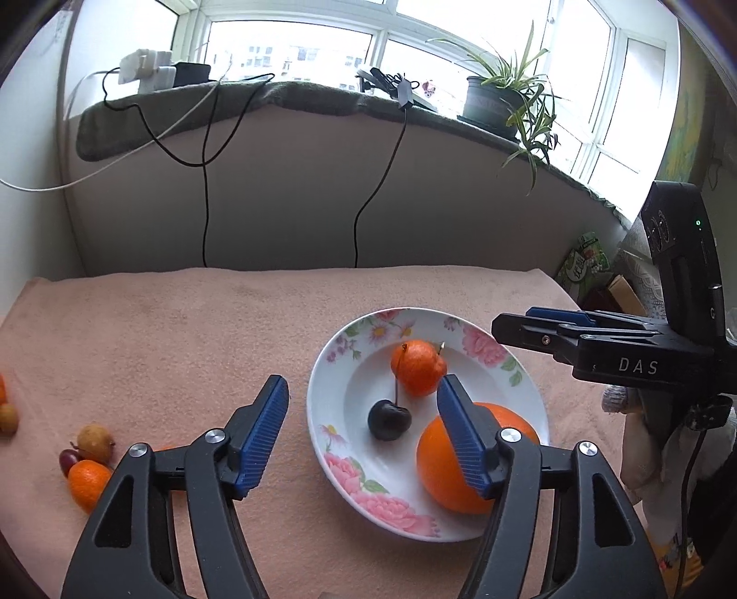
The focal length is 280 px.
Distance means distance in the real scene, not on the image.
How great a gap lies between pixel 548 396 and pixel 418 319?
0.528ft

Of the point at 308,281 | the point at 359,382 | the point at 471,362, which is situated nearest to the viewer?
the point at 359,382

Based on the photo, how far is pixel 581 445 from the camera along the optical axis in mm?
63

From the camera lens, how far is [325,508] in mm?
135

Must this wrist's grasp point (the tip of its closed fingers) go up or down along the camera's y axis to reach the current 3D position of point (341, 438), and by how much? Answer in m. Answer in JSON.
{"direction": "down", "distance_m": 0.042}

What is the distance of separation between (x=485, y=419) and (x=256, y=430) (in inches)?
2.95

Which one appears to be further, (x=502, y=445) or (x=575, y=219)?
(x=575, y=219)

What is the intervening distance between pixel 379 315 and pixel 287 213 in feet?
0.802

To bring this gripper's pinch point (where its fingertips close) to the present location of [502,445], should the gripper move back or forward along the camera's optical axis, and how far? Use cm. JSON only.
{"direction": "back", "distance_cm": 6.0}

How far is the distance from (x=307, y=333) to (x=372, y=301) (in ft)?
0.260

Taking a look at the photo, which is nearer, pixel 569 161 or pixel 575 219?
pixel 575 219

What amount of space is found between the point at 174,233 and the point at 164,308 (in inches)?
7.59

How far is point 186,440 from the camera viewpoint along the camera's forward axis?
143mm

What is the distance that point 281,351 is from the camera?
215 millimetres

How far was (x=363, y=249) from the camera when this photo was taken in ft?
1.515

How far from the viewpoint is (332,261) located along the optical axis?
0.459 meters

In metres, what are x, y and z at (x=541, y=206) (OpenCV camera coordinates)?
(0.410, -0.231, 0.530)

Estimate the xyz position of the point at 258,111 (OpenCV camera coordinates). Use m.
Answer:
(-0.132, -0.246, 0.277)

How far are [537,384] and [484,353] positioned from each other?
0.273 feet

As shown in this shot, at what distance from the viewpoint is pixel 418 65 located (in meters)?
0.850

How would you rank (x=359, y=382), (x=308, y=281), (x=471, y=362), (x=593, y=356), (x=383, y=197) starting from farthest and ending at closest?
(x=383, y=197), (x=308, y=281), (x=471, y=362), (x=359, y=382), (x=593, y=356)

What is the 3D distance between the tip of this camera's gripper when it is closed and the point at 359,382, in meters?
0.066

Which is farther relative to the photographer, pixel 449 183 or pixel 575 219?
pixel 575 219

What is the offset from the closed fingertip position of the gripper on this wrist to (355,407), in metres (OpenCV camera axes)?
(-0.004, 0.032, 0.049)

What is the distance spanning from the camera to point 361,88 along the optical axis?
1.958 feet

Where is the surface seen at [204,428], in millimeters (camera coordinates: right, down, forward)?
(-104, 80, 152)

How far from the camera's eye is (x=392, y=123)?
340 mm
